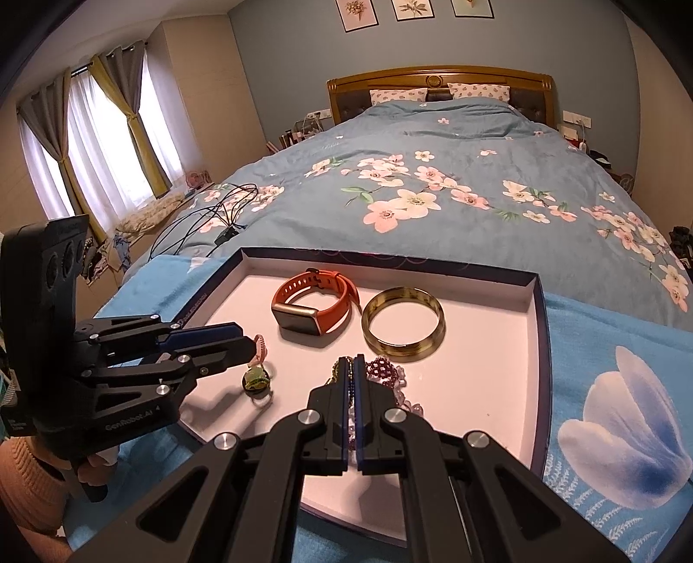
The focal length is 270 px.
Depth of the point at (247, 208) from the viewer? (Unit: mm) 789 mm
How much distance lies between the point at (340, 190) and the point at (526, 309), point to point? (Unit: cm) 43.9 cm
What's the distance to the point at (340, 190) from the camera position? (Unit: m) 0.514 m
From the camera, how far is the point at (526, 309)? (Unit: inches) 7.0 in
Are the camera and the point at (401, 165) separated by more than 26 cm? yes
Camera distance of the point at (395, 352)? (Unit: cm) 17.7 cm
